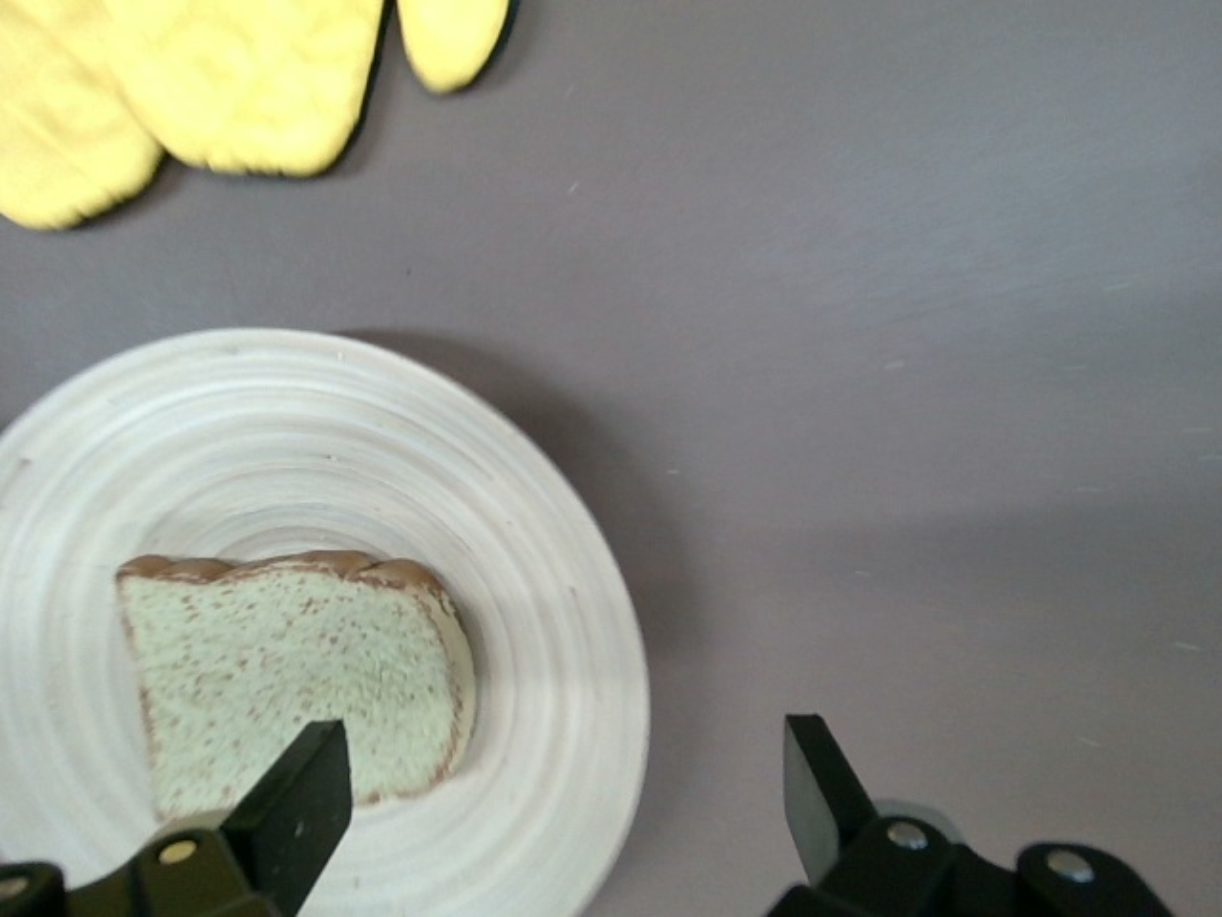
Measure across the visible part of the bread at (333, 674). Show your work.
Physical size ≈ 13.8 cm
Edge pixels: (140, 689), (473, 664)
Apparent size = sqrt((473 - 140)^2 + (689 - 664)^2) = 334 px
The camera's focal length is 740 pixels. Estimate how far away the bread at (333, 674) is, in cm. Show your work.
Depth = focal length * physical size / apparent size = 740 * 13.8 / 334 = 30.6 cm
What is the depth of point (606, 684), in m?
0.294
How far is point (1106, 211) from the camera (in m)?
0.291
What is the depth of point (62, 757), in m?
0.323
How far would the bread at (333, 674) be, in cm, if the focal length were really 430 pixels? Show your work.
Depth = focal length * physical size / apparent size = 430 * 13.8 / 334 = 17.8 cm
